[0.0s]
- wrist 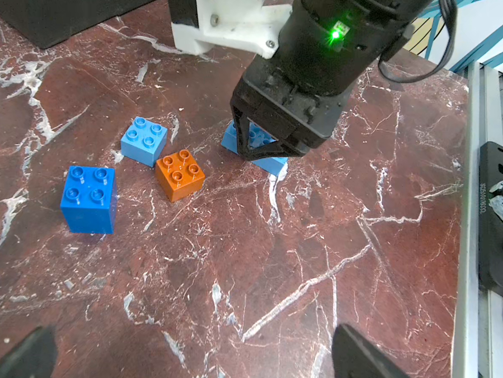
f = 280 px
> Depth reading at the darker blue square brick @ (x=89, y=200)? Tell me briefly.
Around 0.175 m.
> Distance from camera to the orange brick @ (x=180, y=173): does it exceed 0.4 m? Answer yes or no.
No.
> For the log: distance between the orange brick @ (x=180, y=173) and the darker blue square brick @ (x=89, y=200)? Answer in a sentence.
That's roughly 0.077 m.
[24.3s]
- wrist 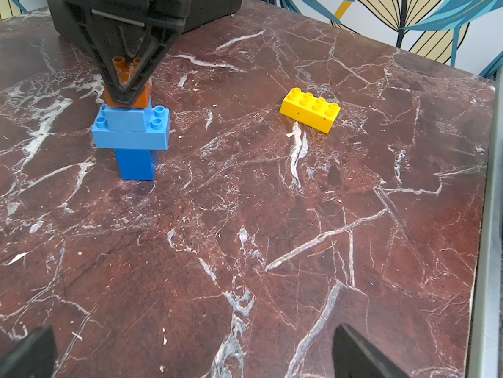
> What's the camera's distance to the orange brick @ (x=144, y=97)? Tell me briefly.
Somewhere near 0.205 m.
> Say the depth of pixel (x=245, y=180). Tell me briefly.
Roughly 0.297 m from the viewpoint.
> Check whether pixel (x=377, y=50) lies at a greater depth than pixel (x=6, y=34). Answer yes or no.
Yes.
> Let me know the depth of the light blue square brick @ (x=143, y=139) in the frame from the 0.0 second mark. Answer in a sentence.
That's 0.234 m.
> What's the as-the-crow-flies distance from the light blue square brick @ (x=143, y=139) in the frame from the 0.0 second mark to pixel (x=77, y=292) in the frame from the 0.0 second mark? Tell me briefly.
Just about 0.124 m.
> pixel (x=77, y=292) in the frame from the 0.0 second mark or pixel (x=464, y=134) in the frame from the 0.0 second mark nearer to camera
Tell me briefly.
Closer: pixel (x=77, y=292) in the frame from the 0.0 second mark
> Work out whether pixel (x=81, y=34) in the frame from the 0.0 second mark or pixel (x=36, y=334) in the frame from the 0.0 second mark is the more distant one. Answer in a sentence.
My answer is pixel (x=81, y=34) in the frame from the 0.0 second mark.
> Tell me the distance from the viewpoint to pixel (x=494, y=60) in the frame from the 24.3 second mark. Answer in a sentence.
The depth is 0.593 m.
